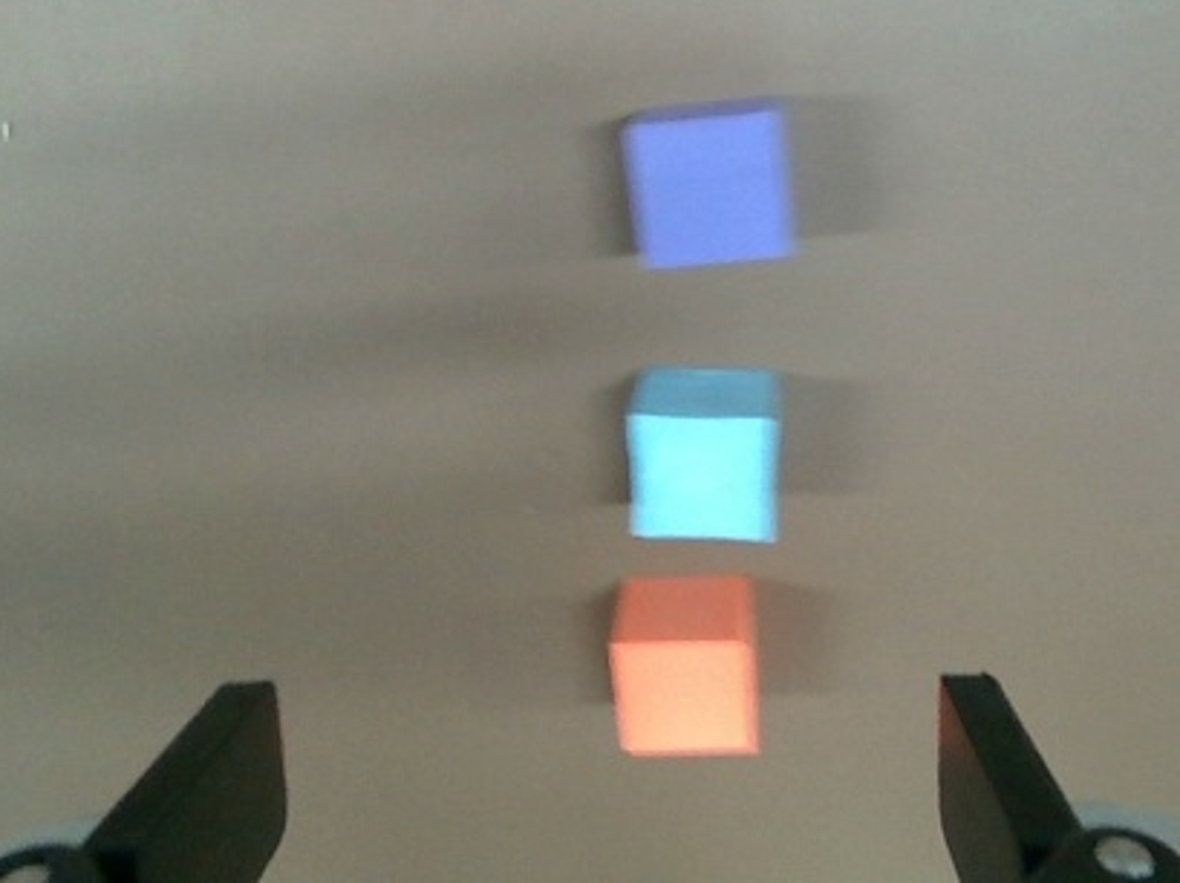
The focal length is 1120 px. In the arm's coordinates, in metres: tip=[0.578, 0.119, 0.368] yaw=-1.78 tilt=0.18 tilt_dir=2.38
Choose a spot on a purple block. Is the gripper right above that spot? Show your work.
Purple block: pixel (708, 186)
Where the gripper would land: (723, 234)
Gap right in the image ≈ -0.006 m
Gap up in the image ≈ 0.020 m
Image right, in the arm's axes = (cos(yaw), sin(yaw)) = (cos(-1.78), sin(-1.78)) = (-0.208, -0.978)
Image up, in the arm's axes = (-sin(yaw), cos(yaw)) = (0.978, -0.208)
Move = gap right × image right + gap up × image up = -0.006 × (-0.208, -0.978) + 0.020 × (0.978, -0.208) = (0.021, 0.002) m
Target = tip + move = (0.578, 0.119) + (0.021, 0.002) = (0.599, 0.121) m
Distance to move = √(0.021² + 0.002²) = 0.021 m
Lined up (within 0.02 m)? 0.021 ≥ 0.02, so no
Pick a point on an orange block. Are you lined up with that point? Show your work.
Orange block: pixel (685, 668)
Where the gripper would land: (723, 234)
Gap right in the image ≈ -0.018 m
Gap up in the image ≈ -0.211 m
Image right, in the arm's axes = (cos(yaw), sin(yaw)) = (cos(-1.78), sin(-1.78)) = (-0.208, -0.978)
Image up, in the arm's axes = (-sin(yaw), cos(yaw)) = (0.978, -0.208)
Move = gap right × image right + gap up × image up = -0.018 × (-0.208, -0.978) + (-0.211) × (0.978, -0.208) = (-0.203, 0.061) m
Target = tip + move = (0.578, 0.119) + (-0.203, 0.061) = (0.375, 0.180) m
Distance to move = √((-0.203)² + 0.061²) = 0.212 m
Lined up (within 0.02 m)? 0.212 ≥ 0.02, so no
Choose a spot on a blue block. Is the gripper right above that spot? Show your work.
Blue block: pixel (708, 457)
Where the gripper would land: (723, 234)
Gap right in the image ≈ -0.007 m
Gap up in the image ≈ -0.106 m
Image right, in the arm's axes = (cos(yaw), sin(yaw)) = (cos(-1.78), sin(-1.78)) = (-0.208, -0.978)
Image up, in the arm's axes = (-sin(yaw), cos(yaw)) = (0.978, -0.208)
Move = gap right × image right + gap up × image up = -0.007 × (-0.208, -0.978) + (-0.106) × (0.978, -0.208) = (-0.102, 0.029) m
Target = tip + move = (0.578, 0.119) + (-0.102, 0.029) = (0.476, 0.148) m
Distance to move = √((-0.102)² + 0.029²) = 0.106 m
Lined up (within 0.02 m)? 0.106 ≥ 0.02, so no
